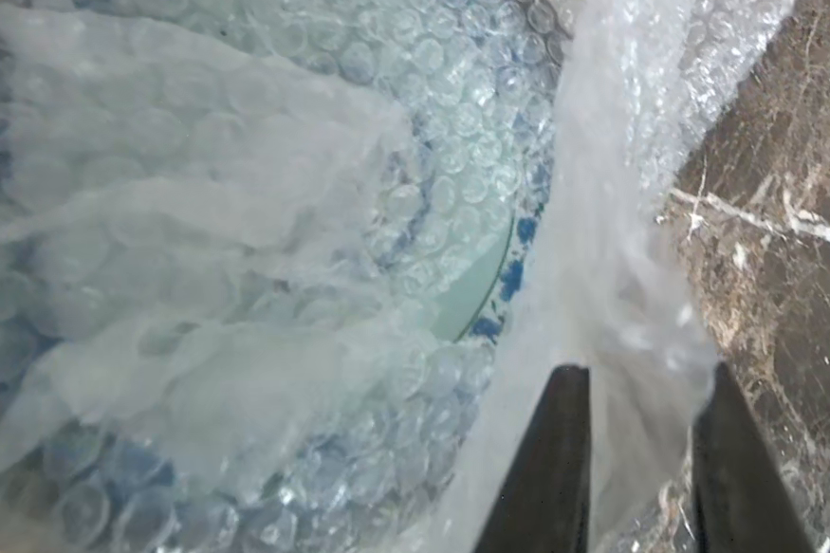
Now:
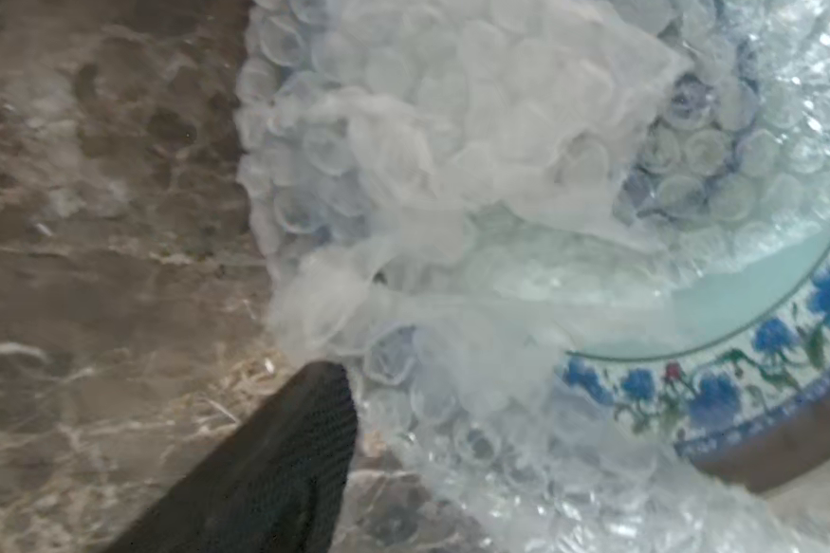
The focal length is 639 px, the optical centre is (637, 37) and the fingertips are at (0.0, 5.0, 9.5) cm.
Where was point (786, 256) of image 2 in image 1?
[479, 266]
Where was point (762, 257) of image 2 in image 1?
[462, 272]
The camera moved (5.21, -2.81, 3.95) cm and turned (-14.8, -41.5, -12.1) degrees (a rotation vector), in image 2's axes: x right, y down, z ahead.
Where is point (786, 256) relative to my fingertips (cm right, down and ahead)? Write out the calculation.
Match in image 1: (479, 266)
Lens distortion: small
Without the rotation = (479, 266) rotated by (14.8, 41.5, 12.1) degrees = (935, 109)
Disparity in x = 935 − 786 = 149 px
Pixels from centre = 935 − 637 = 298 px
Depth = (focal length × move right − pixels from centre × move ahead) / disparity = (639 × 5.21 − 298 × 3.95) / 149 = (3329.19 − 1177.1) / 149 = 2152.09 / 149 = 14.4 cm
Right of the camera ≈ 3.4 cm
Down from the camera ≈ 4.6 cm
From the fingertips = (right, down, depth) − fingertips = (3.4, 4.6, 14.4) − (0.0, 5.0, 9.5) = (3.4, -0.4, 4.9) cm
If I closed now, would that point be between the fingertips? no
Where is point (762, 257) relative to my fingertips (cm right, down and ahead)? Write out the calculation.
Match in image 1: (462, 272)
Lens distortion: small
Without the rotation = (462, 272) rotated by (14.8, 41.5, 12.1) degrees = (917, 109)
Disparity in x = 917 − 762 = 155 px
Pixels from centre = 917 − 637 = 280 px
Depth = (focal length × move right − pixels from centre × move ahead) / disparity = (639 × 5.21 − 280 × 3.95) / 155 = (3329.19 − 1106) / 155 = 2223.19 / 155 = 14.3 cm
Right of the camera ≈ 2.8 cm
Down from the camera ≈ 4.6 cm
From the fingertips = (right, down, depth) − fingertips = (2.8, 4.6, 14.3) − (0.0, 5.0, 9.5) = (2.8, -0.4, 4.8) cm
If I closed now, would that point be between the fingertips? no
